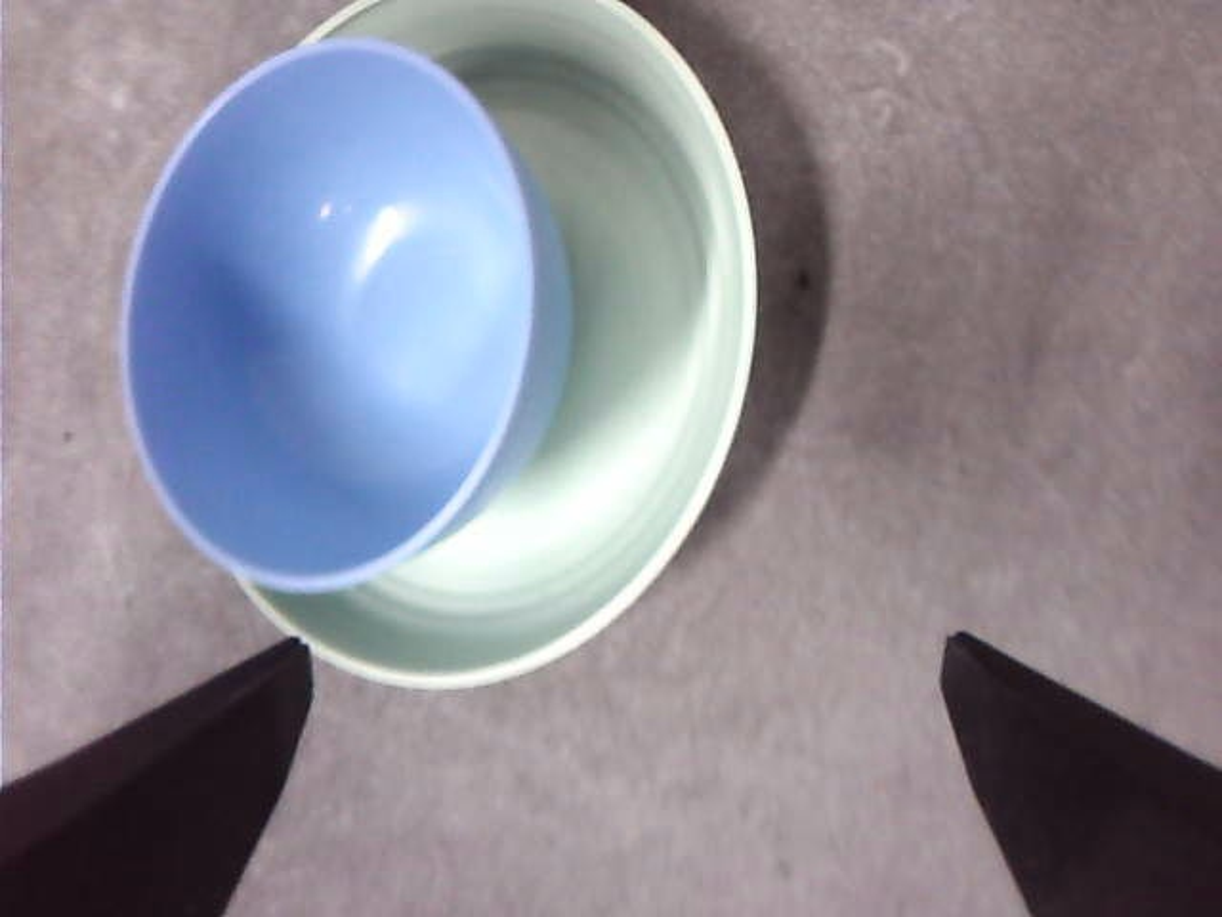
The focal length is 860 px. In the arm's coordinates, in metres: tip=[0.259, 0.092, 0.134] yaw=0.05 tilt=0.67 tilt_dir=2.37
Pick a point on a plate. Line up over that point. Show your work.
Plate: pixel (642, 383)
Going straight down, the gripper lands at: (830, 615)
Gap right in the picture ≈ -0.049 m
Gap up in the picture ≈ 0.062 m
Picture right, in the arm's axes = (cos(yaw), sin(yaw)) = (cos(0.05), sin(0.05)) = (0.999, 0.050)
Picture up, in the arm's axes = (-sin(yaw), cos(yaw)) = (-0.050, 0.999)
Move = gap right * picture right + gap up * picture up = -0.049 * (0.999, 0.050) + 0.062 * (-0.050, 0.999) = (-0.052, 0.059) m
Goal = tip + move = (0.259, 0.092) + (-0.052, 0.059) = (0.207, 0.151) m
Distance to move = sqrt((-0.052)^2 + 0.059^2) = 0.079 m
Lined up to begin with (within 0.02 m)? 0.079 >= 0.02, so no
